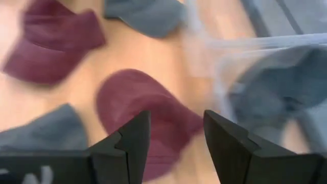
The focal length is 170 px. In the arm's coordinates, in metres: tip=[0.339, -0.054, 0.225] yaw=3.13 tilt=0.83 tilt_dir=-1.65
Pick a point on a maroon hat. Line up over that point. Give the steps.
Maroon hat: at (164, 122)
Where the gripper would land: (162, 153)
Offset right in the image ≈ 0.004 m
Offset up in the image ≈ 0.057 m
Image right, in the arm's axes = (cos(yaw), sin(yaw)) = (cos(3.13), sin(3.13)) = (-1.000, 0.012)
Image up, in the arm's axes = (-sin(yaw), cos(yaw)) = (-0.012, -1.000)
Move = offset right · image right + offset up · image up = 0.004 · (-1.000, 0.012) + 0.057 · (-0.012, -1.000) = (-0.005, -0.057) m
Goal = tip + move = (0.339, -0.054) + (-0.005, -0.057) = (0.334, -0.111) m
Distance to move = √((-0.005)² + (-0.057)²) = 0.057 m
Already lined up (within 0.02 m)? 0.057 ≥ 0.02, so no
